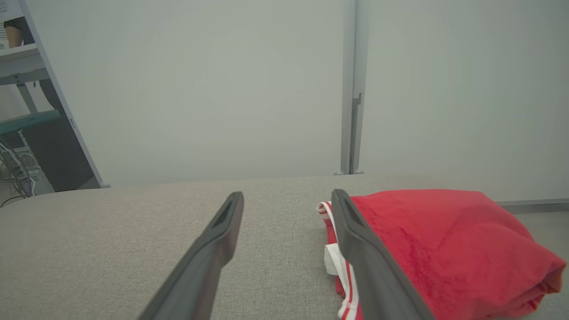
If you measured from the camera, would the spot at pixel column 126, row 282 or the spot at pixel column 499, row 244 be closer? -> the spot at pixel column 499, row 244
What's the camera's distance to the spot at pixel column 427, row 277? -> around 0.188 m
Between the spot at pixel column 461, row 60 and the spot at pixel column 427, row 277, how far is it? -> around 0.676 m
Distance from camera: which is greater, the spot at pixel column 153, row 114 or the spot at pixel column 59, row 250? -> the spot at pixel column 153, row 114
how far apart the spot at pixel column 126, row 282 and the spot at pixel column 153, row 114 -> around 0.573 m
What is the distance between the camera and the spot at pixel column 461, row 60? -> around 0.597 m
